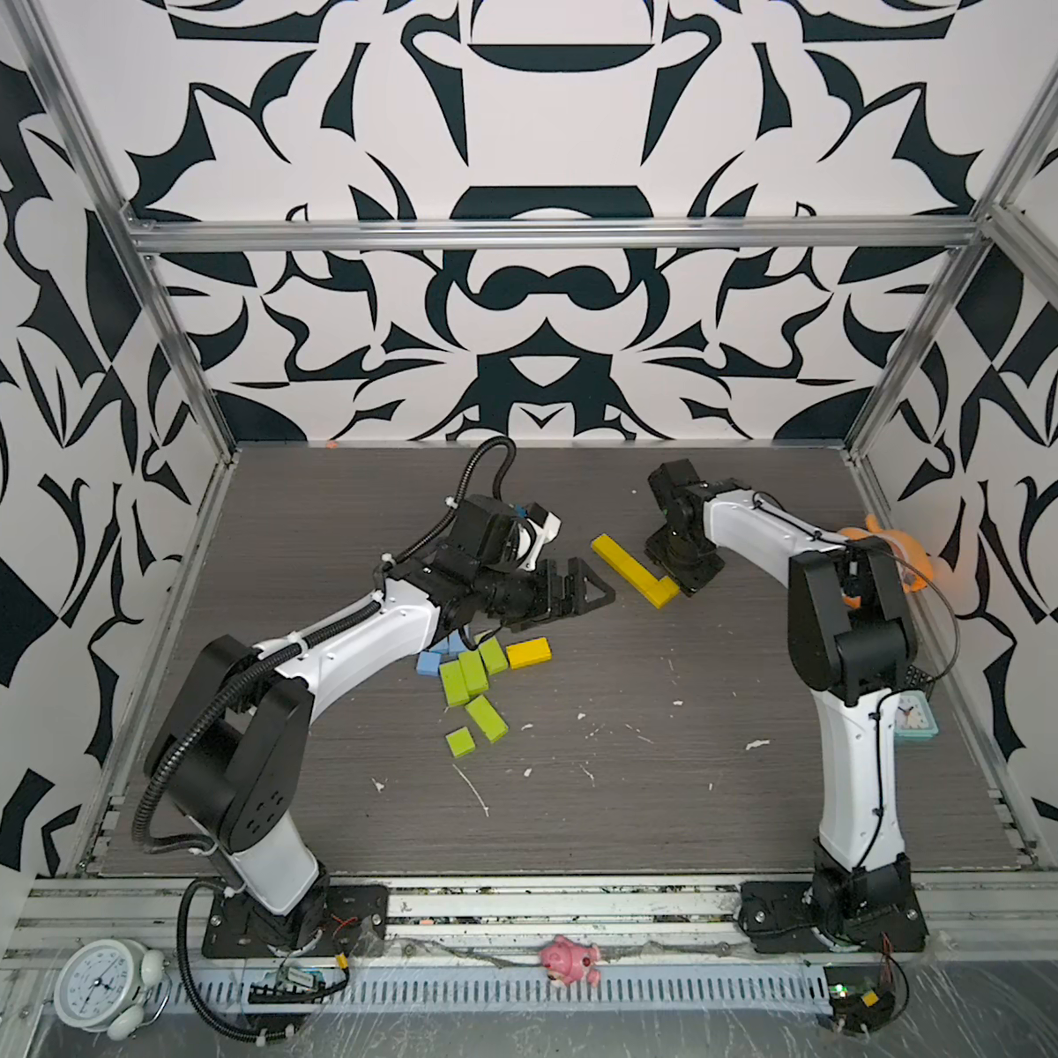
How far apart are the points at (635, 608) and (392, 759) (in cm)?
41.5
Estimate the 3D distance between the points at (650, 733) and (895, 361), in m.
0.747
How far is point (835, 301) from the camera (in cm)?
105.3
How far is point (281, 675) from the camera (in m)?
0.484
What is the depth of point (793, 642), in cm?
63.3
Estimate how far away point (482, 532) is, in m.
0.682
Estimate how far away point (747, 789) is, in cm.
85.1
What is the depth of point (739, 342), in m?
1.115
